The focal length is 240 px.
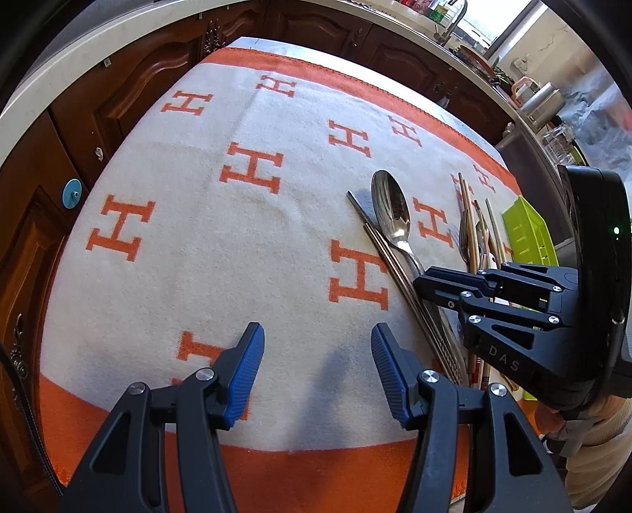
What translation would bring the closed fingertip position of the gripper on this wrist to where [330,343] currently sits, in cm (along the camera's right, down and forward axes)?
(1.0, 1.2, 1.5)

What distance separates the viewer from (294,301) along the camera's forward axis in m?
0.148

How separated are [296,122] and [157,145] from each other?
0.134m

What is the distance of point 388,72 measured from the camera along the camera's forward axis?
660mm

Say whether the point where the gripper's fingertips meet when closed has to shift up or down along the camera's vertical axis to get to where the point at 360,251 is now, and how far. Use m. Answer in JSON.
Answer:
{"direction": "up", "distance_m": 0.047}

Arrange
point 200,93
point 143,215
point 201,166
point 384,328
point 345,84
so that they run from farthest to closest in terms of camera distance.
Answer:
point 345,84
point 200,93
point 201,166
point 143,215
point 384,328

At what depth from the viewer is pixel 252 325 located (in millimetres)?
117

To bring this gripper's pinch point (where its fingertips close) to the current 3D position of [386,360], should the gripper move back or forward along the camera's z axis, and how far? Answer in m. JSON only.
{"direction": "back", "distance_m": 0.037}

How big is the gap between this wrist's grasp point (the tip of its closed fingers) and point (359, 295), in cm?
4.8

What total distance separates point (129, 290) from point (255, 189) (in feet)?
0.366

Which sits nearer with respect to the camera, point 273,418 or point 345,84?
point 273,418

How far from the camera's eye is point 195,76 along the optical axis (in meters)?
0.199

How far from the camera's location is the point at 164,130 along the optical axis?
0.161 metres

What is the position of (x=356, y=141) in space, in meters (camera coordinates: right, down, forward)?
(0.044, -0.132, 0.226)

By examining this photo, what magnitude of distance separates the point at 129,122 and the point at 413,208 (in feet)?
1.103

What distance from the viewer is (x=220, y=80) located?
206mm

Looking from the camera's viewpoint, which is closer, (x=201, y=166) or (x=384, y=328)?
(x=384, y=328)

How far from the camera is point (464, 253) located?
0.721ft

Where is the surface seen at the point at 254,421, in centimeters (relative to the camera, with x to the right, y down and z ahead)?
(-3.4, 8.7, 11.5)

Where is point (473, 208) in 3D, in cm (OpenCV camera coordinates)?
(20.9, -7.8, 26.3)

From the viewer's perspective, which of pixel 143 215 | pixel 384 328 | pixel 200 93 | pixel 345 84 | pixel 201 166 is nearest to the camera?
pixel 384 328

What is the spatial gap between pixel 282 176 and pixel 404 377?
161 mm

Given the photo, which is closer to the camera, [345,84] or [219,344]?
[219,344]

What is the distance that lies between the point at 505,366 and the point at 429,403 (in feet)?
0.173

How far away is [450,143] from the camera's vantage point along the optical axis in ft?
1.039

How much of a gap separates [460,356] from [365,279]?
11.3cm

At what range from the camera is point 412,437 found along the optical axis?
137mm
